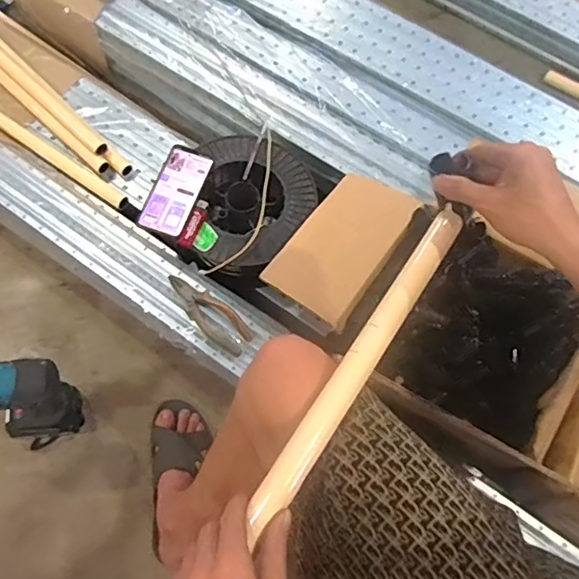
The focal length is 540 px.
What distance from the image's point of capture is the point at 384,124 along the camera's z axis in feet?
3.549

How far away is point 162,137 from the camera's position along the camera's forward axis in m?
1.027

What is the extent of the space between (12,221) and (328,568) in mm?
748

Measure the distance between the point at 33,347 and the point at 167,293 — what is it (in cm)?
28.6

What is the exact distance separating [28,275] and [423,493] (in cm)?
83.6

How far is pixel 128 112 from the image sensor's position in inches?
40.83

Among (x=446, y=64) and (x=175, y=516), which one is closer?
(x=175, y=516)

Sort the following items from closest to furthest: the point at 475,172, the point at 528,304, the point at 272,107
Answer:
the point at 475,172 → the point at 528,304 → the point at 272,107

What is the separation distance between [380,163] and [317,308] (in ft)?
1.070

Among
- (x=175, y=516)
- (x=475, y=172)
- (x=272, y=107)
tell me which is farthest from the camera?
(x=272, y=107)

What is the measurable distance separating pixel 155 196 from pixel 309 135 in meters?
0.304

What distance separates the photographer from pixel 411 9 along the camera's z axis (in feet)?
4.449

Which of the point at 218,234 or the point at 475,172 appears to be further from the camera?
the point at 218,234

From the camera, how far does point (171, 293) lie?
0.850 metres

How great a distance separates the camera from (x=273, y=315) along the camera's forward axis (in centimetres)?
92.4

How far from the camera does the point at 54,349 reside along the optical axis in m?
0.939

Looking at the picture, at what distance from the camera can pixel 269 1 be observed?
1178 mm

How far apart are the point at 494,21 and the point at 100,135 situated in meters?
0.935

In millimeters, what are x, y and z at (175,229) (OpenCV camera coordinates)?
(-180, -95, 847)

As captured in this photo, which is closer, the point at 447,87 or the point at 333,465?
the point at 333,465

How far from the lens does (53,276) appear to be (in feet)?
3.287

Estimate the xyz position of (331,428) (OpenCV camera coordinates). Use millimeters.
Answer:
(34, 117, 459)

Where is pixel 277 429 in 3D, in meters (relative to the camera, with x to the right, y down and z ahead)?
(-0.012, 0.127, 0.494)
